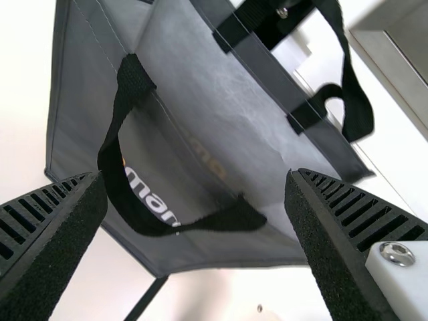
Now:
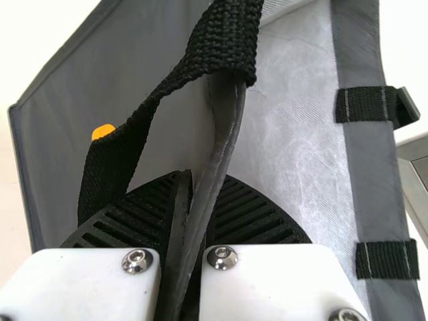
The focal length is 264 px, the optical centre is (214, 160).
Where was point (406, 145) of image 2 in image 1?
[377, 10]
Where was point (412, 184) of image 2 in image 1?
[391, 60]
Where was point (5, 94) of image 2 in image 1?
out of view
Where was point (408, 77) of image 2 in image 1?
out of view
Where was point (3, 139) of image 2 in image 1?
out of view
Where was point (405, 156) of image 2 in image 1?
[377, 27]
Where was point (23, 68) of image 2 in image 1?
out of view
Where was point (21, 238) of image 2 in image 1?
out of view
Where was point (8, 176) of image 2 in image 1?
out of view
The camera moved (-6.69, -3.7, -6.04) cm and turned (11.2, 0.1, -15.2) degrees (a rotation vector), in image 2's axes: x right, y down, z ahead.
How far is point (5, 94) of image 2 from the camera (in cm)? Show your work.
In image 1: out of view, so can't triangulate
Estimated depth ≈ 48.9 cm
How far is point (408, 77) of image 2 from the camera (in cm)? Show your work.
In image 1: out of view, so can't triangulate
Estimated depth ≈ 37.5 cm
